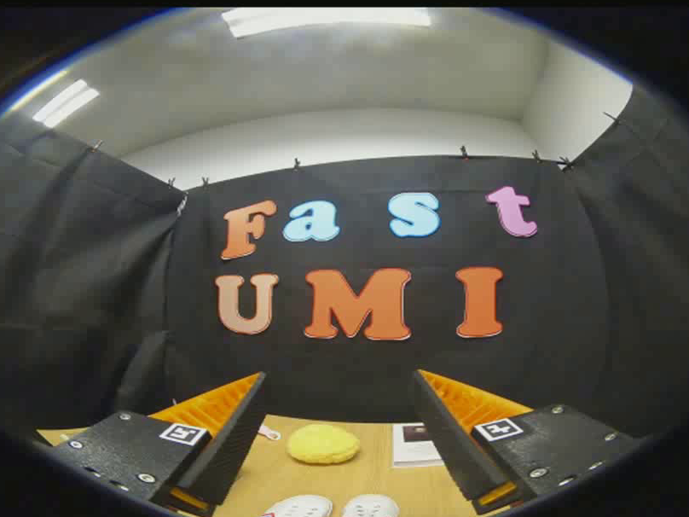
closer one (the spot at column 223, row 404, the spot at column 373, row 274):
The spot at column 223, row 404
the spot at column 472, row 322 camera depth:
56.9 cm
the spot at column 275, row 285 depth value:
70.3 cm
depth of the spot at column 142, row 403:
58.9 cm
